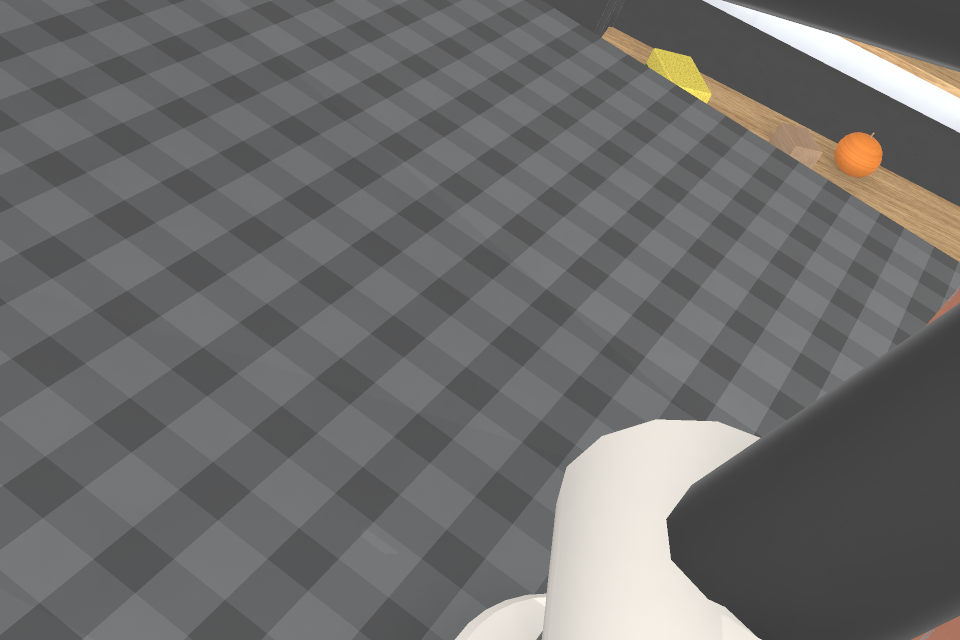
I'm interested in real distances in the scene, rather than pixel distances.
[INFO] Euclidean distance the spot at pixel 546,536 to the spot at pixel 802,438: 23.8cm.
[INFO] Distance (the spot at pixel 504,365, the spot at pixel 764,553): 31.1cm.
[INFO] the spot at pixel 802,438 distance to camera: 32.9cm.
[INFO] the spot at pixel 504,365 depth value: 62.6cm.
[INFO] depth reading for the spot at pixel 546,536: 54.7cm.
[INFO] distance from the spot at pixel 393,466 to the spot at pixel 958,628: 25.9cm.
